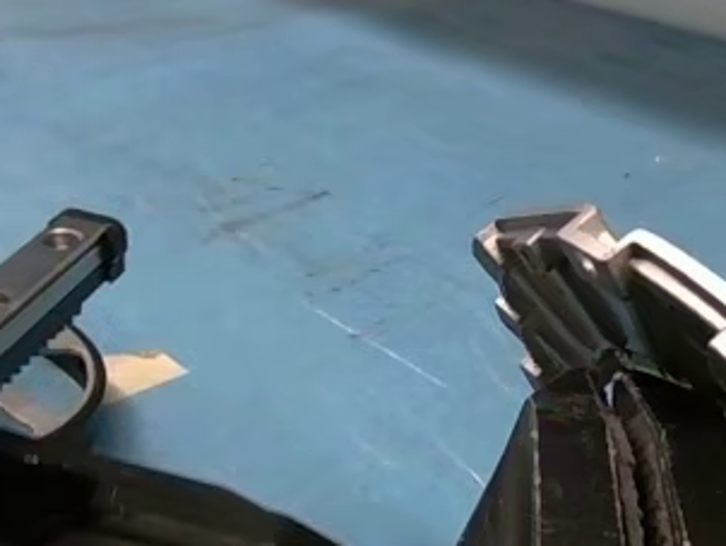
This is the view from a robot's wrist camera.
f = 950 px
Query: how far away is pixel (448, 369) from the camera in this shot
[mm]
Result: 261mm
Query: Based on this photo, what's the distance between pixel (688, 532) and pixel (448, 369), in mm?
Result: 197mm
Query: closer one? pixel (373, 508) / pixel (51, 99)
Result: Pixel (373, 508)
Query: closer one? pixel (443, 174) / pixel (715, 458)
Result: Pixel (715, 458)
Query: camera to pixel (700, 354) distance pls
[mm]
Result: 76mm
Query: distance camera pixel (688, 532)
[mm]
Result: 65mm
